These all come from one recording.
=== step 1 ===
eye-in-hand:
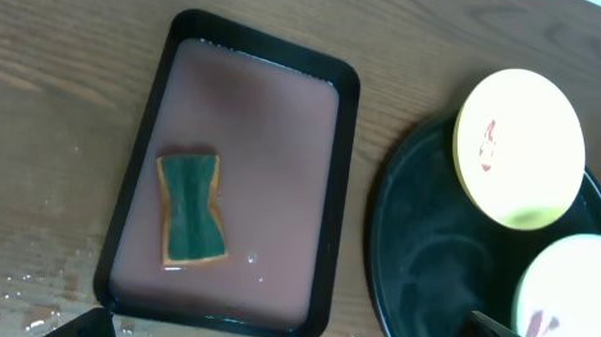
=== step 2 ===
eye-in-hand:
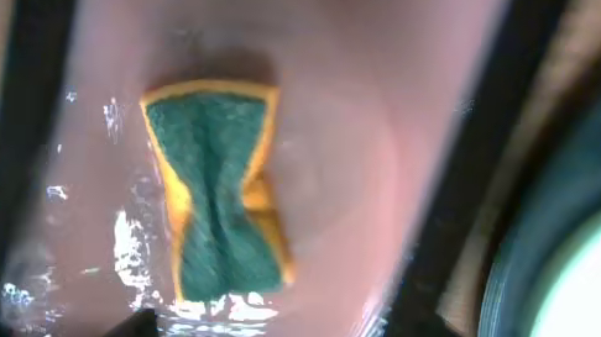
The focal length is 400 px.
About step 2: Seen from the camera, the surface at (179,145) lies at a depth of fifteen centimetres.
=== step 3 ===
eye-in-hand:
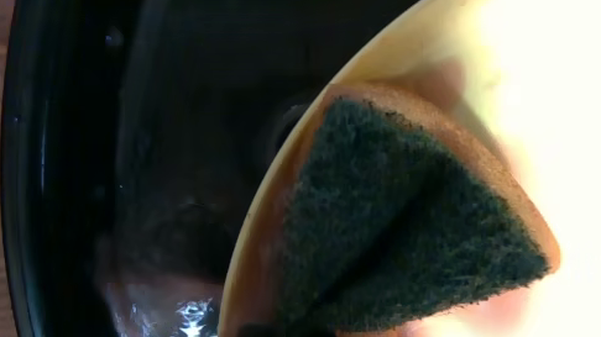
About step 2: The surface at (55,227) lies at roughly seventeen centimetres from the camera.
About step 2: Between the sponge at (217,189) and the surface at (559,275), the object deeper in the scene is the surface at (559,275).
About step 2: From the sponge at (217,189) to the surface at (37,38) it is eight centimetres.
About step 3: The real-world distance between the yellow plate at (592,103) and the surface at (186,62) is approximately ten centimetres.
